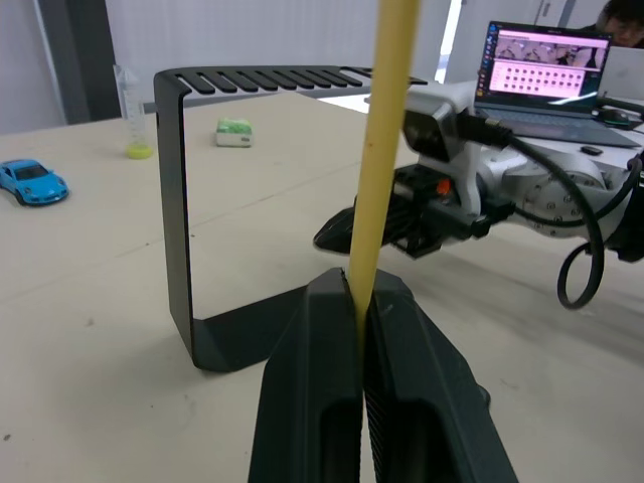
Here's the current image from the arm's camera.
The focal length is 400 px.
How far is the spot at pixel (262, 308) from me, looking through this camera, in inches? 11.8
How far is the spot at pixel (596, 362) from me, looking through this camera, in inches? 11.1
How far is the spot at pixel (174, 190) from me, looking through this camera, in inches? 7.4
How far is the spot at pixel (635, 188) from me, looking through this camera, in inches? 10.5
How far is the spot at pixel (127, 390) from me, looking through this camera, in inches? 9.1
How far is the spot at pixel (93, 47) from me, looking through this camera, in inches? 28.8
